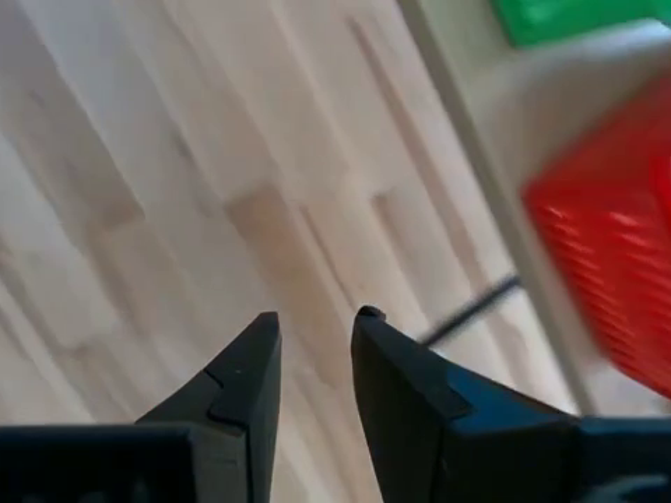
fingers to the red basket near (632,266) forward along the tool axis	32 millimeters
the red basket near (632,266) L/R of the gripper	right
